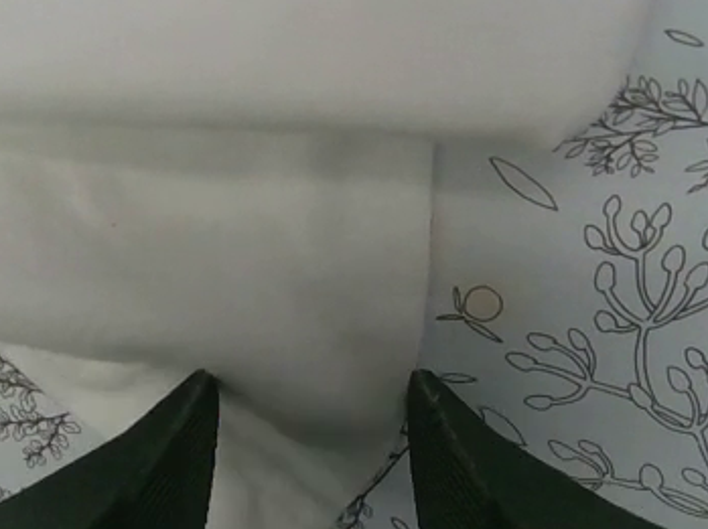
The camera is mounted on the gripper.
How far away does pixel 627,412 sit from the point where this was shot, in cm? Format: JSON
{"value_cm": 15}
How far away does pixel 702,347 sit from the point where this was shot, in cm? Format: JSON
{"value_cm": 14}
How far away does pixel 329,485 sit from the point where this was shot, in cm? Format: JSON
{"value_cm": 16}
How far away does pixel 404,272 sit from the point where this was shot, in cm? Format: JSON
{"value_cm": 14}
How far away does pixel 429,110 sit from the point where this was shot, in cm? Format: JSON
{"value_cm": 11}
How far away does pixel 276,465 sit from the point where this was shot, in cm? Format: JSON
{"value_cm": 16}
